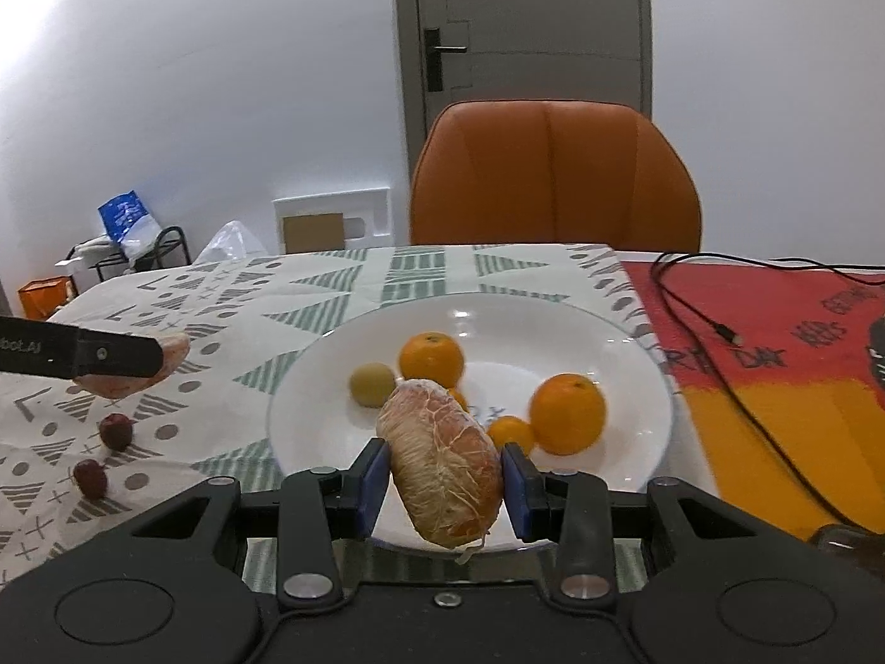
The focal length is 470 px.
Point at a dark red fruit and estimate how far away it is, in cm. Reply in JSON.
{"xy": [91, 477], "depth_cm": 20.8}
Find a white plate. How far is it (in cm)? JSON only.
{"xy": [516, 343], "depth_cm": 29.9}
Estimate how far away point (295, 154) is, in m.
1.611
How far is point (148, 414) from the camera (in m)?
0.281
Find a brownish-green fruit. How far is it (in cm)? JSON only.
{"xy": [372, 383], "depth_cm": 26.8}
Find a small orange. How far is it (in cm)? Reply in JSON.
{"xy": [569, 406], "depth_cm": 22.0}
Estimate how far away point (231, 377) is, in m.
0.315
